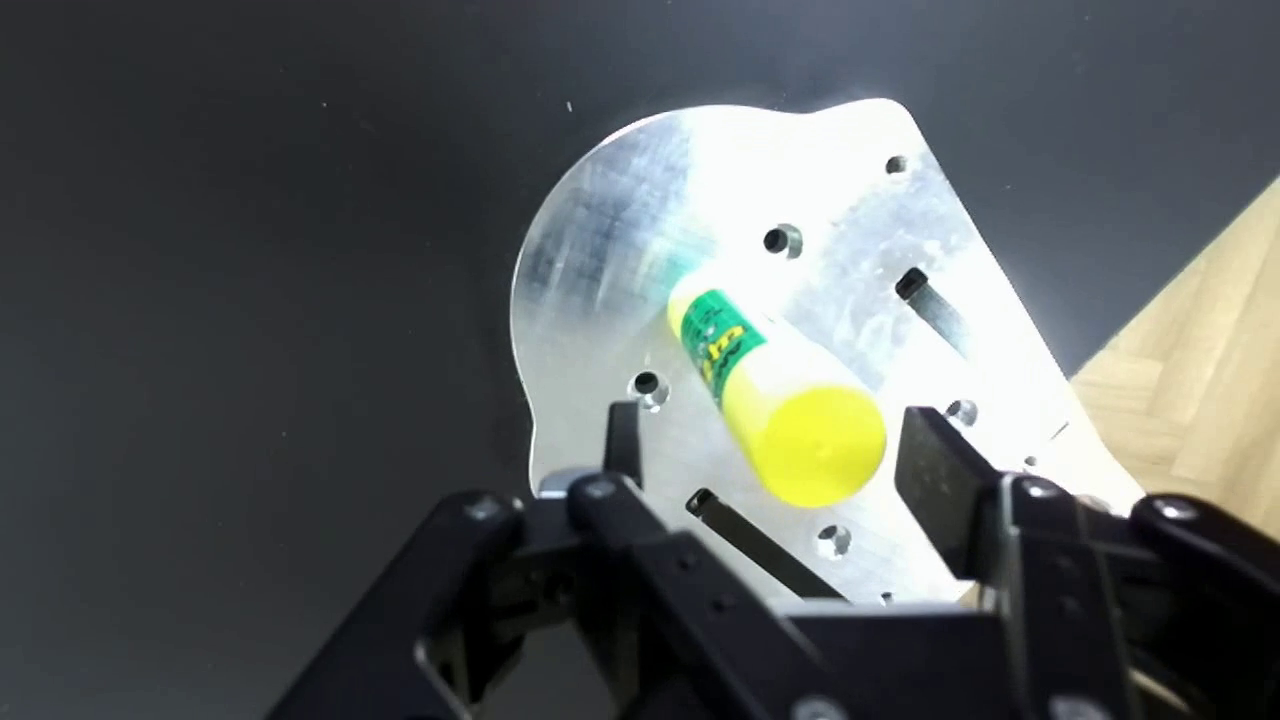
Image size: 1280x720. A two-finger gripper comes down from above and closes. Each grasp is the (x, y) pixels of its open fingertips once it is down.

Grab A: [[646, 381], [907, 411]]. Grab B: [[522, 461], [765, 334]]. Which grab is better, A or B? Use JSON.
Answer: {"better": "A", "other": "finger_hits_object"}

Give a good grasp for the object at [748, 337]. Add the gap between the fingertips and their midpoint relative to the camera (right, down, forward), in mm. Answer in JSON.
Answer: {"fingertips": [[696, 458], [865, 328]], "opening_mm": 52, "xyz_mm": [34, 8, 182]}

